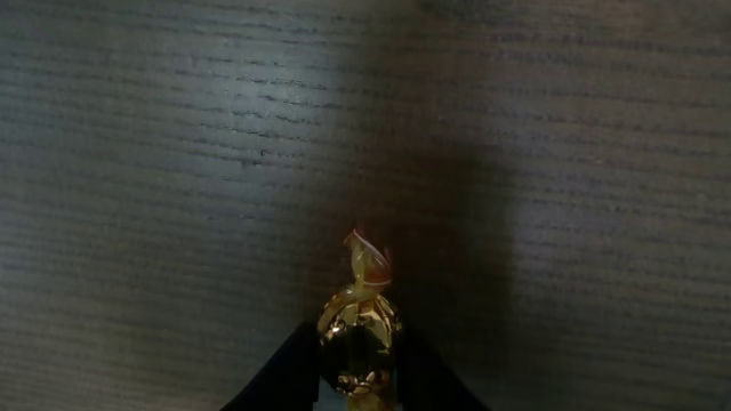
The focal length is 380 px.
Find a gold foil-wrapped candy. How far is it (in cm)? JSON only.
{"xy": [359, 324], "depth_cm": 7.6}
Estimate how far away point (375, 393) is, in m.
0.08
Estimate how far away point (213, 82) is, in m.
0.08
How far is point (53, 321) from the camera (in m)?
0.10
